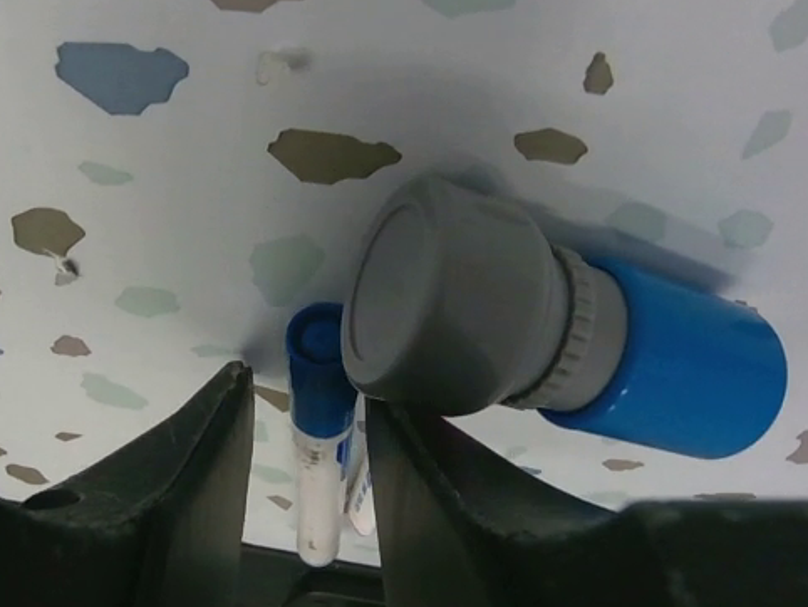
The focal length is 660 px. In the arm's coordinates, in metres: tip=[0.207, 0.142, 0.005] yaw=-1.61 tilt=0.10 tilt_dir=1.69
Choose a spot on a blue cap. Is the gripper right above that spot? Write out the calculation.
Blue cap: at (324, 396)
Spot straight below the gripper: (307, 369)
Gap right in the image ≈ 0.005 m
Gap up in the image ≈ 0.010 m (as if seen from straight overhead; perspective puts the point's pixel below the landing spot)
Image right, in the arm's axes = (cos(yaw), sin(yaw)) = (cos(-1.61), sin(-1.61)) = (-0.039, -0.999)
Image up, in the arm's axes = (-sin(yaw), cos(yaw)) = (0.999, -0.039)
Move = gap right * image right + gap up * image up = 0.005 * (-0.039, -0.999) + 0.010 * (0.999, -0.039) = (0.010, -0.005) m
New position = tip + move = (0.207, 0.142) + (0.010, -0.005) = (0.217, 0.137) m
Distance to move = sqrt(0.010^2 + (-0.005)^2) = 0.011 m
Lined up (within 0.02 m)? 0.011 < 0.02, so yes
